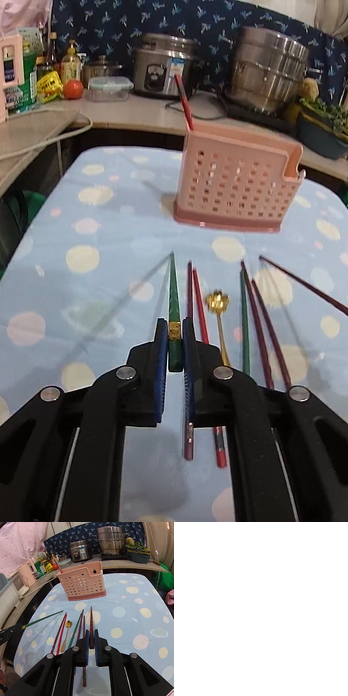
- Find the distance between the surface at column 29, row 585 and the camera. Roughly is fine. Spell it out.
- Sixty-four centimetres.
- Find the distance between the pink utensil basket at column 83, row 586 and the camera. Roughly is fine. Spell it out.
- Thirty-three centimetres.
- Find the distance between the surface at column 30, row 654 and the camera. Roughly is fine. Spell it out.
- Twenty-four centimetres.
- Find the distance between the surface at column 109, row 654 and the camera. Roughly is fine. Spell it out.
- Seven centimetres.
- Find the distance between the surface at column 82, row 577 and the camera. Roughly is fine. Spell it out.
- Thirty-one centimetres.
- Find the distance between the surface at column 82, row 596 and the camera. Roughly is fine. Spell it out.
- Thirty-seven centimetres.
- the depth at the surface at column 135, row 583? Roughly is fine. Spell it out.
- Thirty-eight centimetres.
